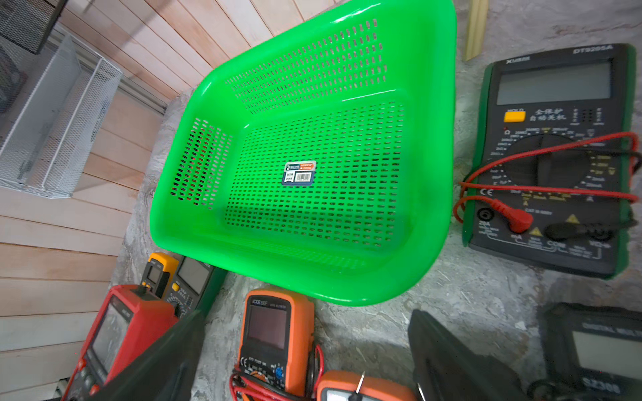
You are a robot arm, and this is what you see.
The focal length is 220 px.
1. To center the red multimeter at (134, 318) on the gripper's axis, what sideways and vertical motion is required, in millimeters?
left: 148, down: 83
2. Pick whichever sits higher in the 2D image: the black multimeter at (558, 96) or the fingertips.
the black multimeter at (558, 96)
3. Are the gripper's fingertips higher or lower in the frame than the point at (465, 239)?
lower
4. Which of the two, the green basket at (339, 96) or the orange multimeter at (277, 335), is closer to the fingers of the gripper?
orange multimeter
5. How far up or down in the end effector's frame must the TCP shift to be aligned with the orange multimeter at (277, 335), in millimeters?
down: 124
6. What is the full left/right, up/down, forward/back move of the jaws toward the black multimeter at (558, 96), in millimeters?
right: 194, up: 75, forward: 128
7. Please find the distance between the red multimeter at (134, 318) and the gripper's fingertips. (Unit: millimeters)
182
